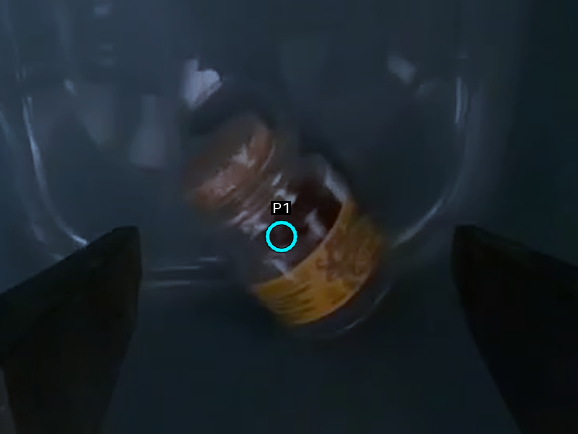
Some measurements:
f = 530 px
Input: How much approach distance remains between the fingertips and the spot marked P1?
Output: about 4.2 cm
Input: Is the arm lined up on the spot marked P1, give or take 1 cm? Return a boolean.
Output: false
